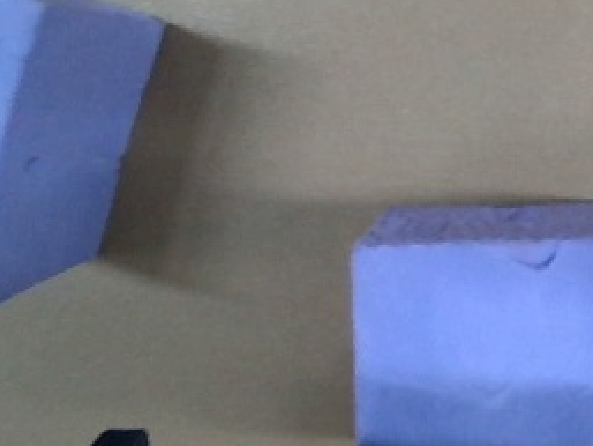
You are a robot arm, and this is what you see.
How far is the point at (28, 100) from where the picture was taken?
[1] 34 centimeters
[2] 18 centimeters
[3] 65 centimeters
2
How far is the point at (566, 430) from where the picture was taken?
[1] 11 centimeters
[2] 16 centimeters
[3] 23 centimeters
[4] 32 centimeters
2
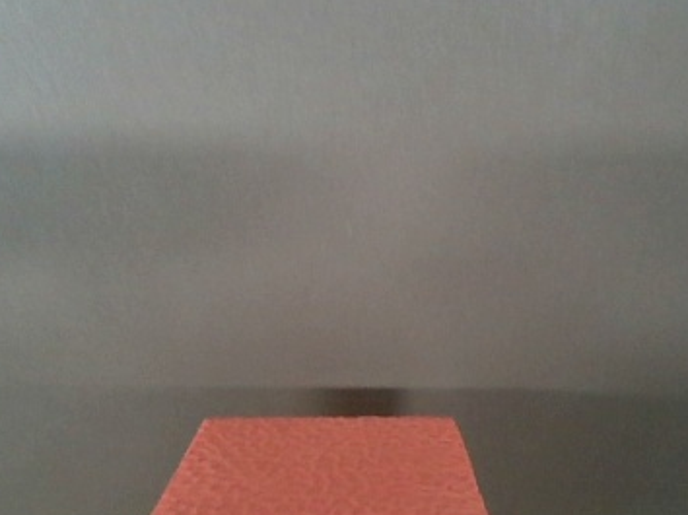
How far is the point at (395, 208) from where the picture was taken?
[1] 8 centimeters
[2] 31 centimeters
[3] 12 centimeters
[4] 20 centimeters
4
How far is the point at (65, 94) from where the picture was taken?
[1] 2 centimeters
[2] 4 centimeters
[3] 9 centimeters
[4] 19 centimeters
4
